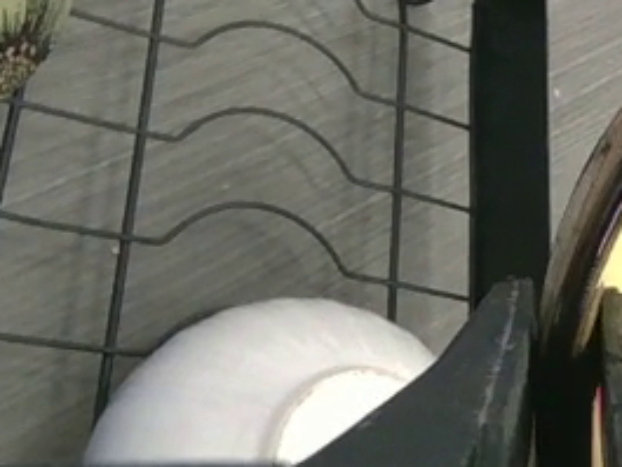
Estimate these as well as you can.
(1) From the camera, how far is the spot at pixel 595,69?
Solution: ~46.9 centimetres
(2) In the actual world, the spot at pixel 15,386 is how far from the spot at pixel 590,268?
Solution: ~24.8 centimetres
(3) The spot at pixel 602,195 is how far from the camera?
Solution: ~11.6 centimetres
